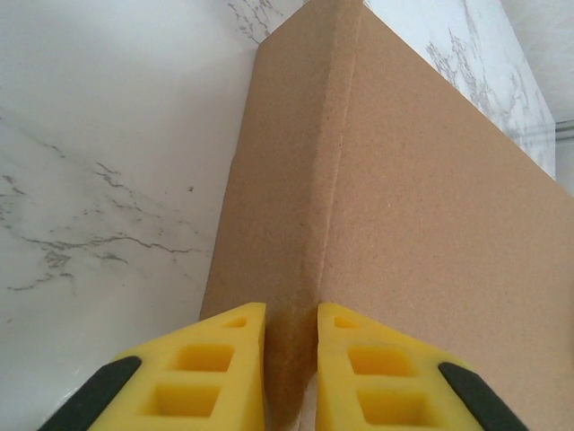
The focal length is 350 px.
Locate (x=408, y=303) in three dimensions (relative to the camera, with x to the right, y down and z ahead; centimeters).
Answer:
(4.3, 3.1, 12.2)

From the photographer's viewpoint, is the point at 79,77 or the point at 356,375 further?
the point at 79,77

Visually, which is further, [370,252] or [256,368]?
[370,252]

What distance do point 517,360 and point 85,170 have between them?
0.211 meters

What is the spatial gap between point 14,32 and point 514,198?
0.211 metres

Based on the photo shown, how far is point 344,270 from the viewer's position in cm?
10.4

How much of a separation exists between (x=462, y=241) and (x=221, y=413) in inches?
5.01

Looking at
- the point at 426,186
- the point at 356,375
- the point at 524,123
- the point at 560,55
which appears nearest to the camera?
the point at 356,375

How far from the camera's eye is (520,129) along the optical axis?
0.470 meters

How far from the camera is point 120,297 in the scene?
10.5 centimetres

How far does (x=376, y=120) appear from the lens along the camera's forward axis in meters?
0.117

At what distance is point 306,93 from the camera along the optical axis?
107 millimetres

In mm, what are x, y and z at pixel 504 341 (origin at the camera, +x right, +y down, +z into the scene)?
(106, 62, 168)

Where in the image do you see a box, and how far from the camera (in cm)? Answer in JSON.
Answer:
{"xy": [431, 224], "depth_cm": 13.3}

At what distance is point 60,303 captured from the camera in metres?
0.094

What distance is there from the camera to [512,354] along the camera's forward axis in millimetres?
174

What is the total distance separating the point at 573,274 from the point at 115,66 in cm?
29.4

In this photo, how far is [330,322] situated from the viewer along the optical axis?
80 mm
